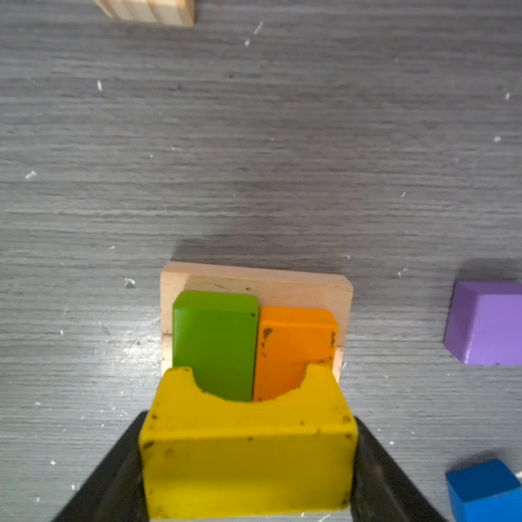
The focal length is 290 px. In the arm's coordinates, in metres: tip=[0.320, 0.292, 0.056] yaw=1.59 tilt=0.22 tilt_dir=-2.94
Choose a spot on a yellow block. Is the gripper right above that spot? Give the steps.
Yellow block: at (248, 470)
Spot straight below the gripper: (256, 430)
Offset right in the image ~ -0.002 m
Offset up in the image ~ 0.007 m (as if seen from straight overhead; perspective puts the point's pixel below the landing spot)
Image right, in the arm's axes = (cos(yaw), sin(yaw)) = (cos(1.59), sin(1.59)) = (-0.019, 1.000)
Image up, in the arm's axes = (-sin(yaw), cos(yaw)) = (-1.000, -0.019)
Move = offset right * image right + offset up * image up = -0.002 * (-0.019, 1.000) + 0.007 * (-1.000, -0.019) = (-0.007, -0.002) m
New position = tip + move = (0.320, 0.292) + (-0.007, -0.002) = (0.313, 0.290) m
Length of the move = sqrt((-0.007)**2 + (-0.002)**2) = 0.007 m
Lined up (within 0.02 m)? 0.007 < 0.02, so yes
